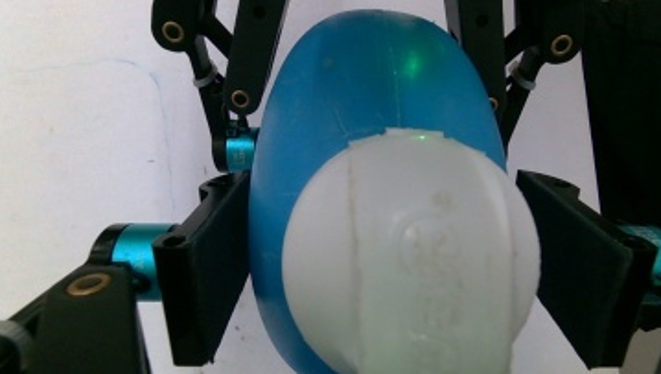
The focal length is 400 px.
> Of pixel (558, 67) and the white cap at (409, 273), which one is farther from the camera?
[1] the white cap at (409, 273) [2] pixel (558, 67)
[2] pixel (558, 67)
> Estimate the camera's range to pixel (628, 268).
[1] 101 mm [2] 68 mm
[2] 68 mm
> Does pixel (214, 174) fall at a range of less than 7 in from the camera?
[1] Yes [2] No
[2] No
